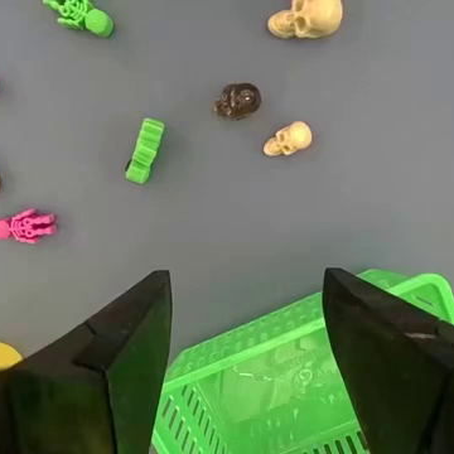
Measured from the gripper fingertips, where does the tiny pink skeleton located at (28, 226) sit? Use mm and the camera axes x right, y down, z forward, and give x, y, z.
(-109, -18, 118)
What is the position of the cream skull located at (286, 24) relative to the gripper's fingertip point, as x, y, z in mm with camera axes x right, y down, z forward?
(29, -117, 91)
